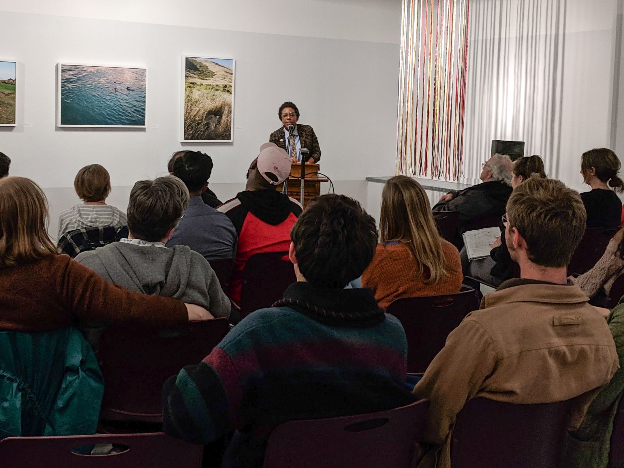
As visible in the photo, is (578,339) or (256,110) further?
(256,110)

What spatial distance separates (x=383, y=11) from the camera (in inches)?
399

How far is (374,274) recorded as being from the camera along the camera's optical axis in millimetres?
3207

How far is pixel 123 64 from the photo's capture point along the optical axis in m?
8.25

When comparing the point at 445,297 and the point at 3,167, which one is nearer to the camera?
the point at 445,297

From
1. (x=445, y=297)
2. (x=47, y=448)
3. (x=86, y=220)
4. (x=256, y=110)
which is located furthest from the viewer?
(x=256, y=110)

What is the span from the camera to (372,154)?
10.3 metres

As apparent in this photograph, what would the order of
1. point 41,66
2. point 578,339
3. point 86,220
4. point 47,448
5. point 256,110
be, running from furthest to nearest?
point 256,110 → point 41,66 → point 86,220 → point 578,339 → point 47,448

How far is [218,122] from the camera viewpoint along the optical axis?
29.5ft

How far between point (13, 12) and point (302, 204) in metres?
3.68

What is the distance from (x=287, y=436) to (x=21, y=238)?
1166mm

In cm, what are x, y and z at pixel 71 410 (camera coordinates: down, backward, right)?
(55, -222, -74)

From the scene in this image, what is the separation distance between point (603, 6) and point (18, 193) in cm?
727

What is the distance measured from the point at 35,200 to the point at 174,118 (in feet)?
21.4

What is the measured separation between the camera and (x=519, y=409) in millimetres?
1900

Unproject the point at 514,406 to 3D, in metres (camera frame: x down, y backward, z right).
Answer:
(0.44, -1.89, 0.52)

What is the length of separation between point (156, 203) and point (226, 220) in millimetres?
1226

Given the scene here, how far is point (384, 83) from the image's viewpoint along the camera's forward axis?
10.2 metres

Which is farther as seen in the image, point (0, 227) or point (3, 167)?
point (3, 167)

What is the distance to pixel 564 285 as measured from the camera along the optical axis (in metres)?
2.07

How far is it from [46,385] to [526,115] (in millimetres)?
7588

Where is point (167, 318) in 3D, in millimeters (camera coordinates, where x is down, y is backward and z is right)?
(276, -2367, -475)

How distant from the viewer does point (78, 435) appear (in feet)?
4.80
